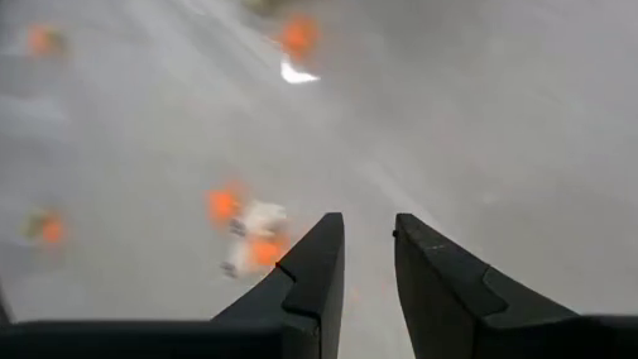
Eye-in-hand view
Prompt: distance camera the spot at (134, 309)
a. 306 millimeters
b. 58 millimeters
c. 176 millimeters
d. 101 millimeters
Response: a

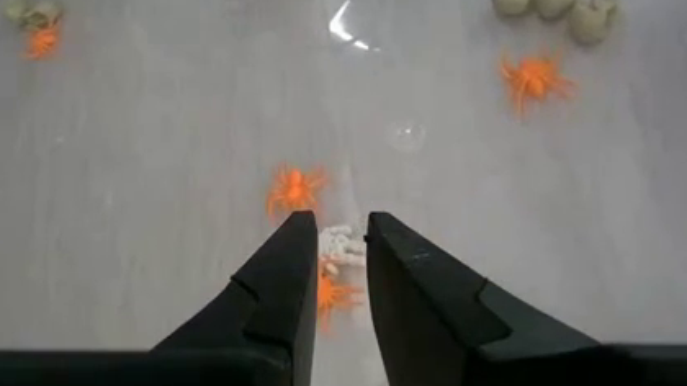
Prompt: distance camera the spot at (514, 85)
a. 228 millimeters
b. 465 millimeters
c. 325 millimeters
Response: a

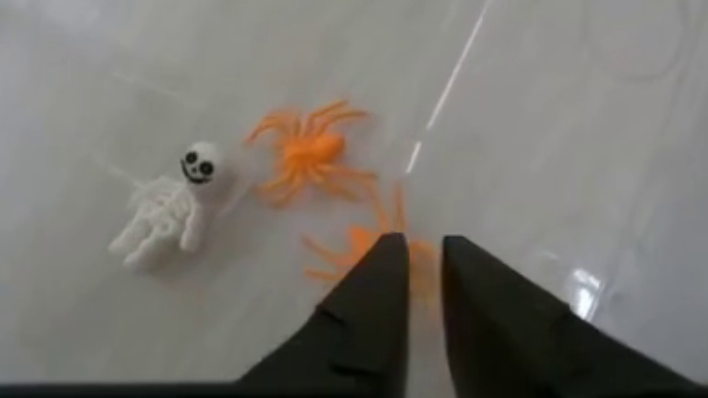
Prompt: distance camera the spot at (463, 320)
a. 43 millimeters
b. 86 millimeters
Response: b

